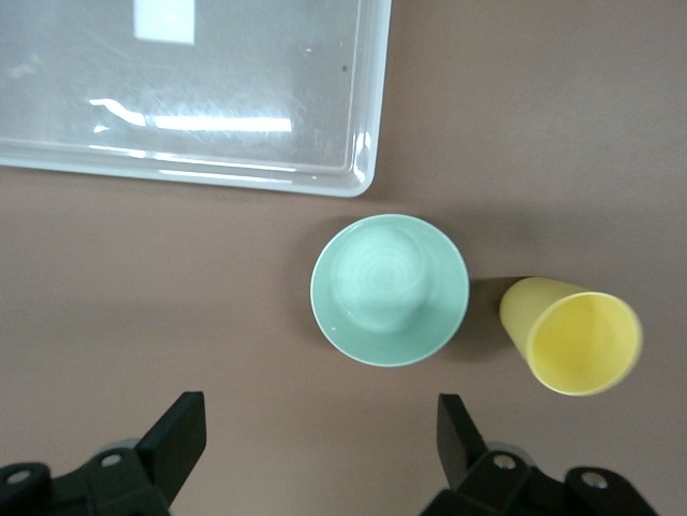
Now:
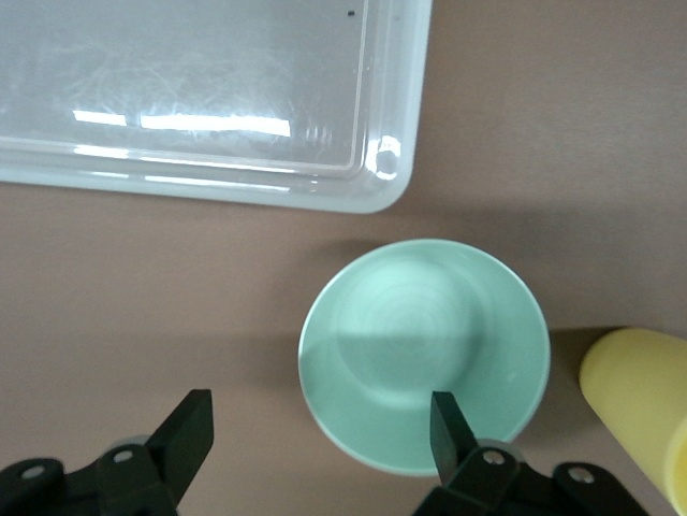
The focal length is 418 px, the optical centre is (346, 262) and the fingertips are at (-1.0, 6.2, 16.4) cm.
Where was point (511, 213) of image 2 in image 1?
[450, 199]
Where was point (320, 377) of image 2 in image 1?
[325, 308]
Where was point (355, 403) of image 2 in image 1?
[348, 326]
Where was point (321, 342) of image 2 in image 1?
[325, 286]
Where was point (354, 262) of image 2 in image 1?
[345, 229]
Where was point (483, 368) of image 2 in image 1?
[432, 303]
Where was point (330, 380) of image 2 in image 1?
[331, 310]
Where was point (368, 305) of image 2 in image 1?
[356, 261]
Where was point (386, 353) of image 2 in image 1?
[368, 293]
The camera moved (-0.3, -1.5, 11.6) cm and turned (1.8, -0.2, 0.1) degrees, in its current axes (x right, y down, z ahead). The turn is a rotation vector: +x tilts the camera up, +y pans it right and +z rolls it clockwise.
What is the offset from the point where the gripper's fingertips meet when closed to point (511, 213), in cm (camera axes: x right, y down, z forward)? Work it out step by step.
Same point in image 1: (450, 199)
Lens distortion: small
Corrected for the turn = (450, 199) rotated by (-1.8, 0.2, -0.1) degrees = (451, 212)
Shift in x = 451 - 511 = -60 px
Pixels from centre = 451 - 346 = 105 px
Depth = (focal length × move right - pixels from centre × move ahead) / shift = (418 × (-0.3) - 105 × 11.6) / (-60) = (-125.4 - 1218) / (-60) = -1343.4 / (-60) = 22.4 cm
Right of the camera = (x - centre x) × depth / focal length = (511 - 346) × 22.4 / 418 = 8.8 cm
Down from the camera = (y - centre y) × depth / focal length = (213 - 262) × 22.4 / 418 = -2.6 cm
From the fingertips = (right, down, depth) - fingertips = (8.8, -2.6, 22.4) - (-1.0, 6.2, 16.4) = (9.8, -8.8, 6.0) cm
Between the fingers? no
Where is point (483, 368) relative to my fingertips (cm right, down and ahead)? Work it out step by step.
Same point in image 1: (432, 303)
Lens distortion: small
Corrected for the turn = (432, 303) rotated by (-1.8, 0.2, -0.1) degrees = (434, 316)
Shift in y = 316 - 368 = -52 px
Pixels from centre = 316 - 262 = 54 px
Depth = (focal length × move down - pixels from centre × move ahead) / shift = (418 × (-1.5) - 54 × 11.6) / (-52) = (-627 - 626.4) / (-52) = -1253.4 / (-52) = 24.1 cm
Right of the camera = (x - centre x) × depth / focal length = (483 - 346) × 24.1 / 418 = 7.9 cm
Down from the camera = (y - centre y) × depth / focal length = (368 - 262) × 24.1 / 418 = 6.1 cm
From the fingertips = (right, down, depth) - fingertips = (7.9, 6.1, 24.1) - (-1.0, 6.2, 16.4) = (8.9, -0.1, 7.7) cm
Between the fingers? no
